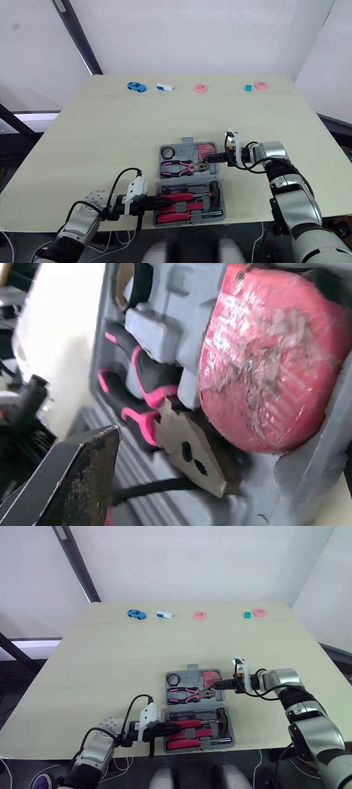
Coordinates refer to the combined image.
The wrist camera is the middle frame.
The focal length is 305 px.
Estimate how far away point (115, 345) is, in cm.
20.4
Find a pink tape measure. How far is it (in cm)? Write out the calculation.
Pixel: (273, 362)
Edges: (244, 449), (300, 275)
Span in pixels = √((300 − 244)² + (449 − 275)²) = 183 px
Real span ≈ 5.5 cm
Depth = focal length × real span ÷ span in pixels = 305 × 5.5 ÷ 183 = 9.2 cm
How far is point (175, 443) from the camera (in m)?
0.140
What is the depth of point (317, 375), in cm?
7.6
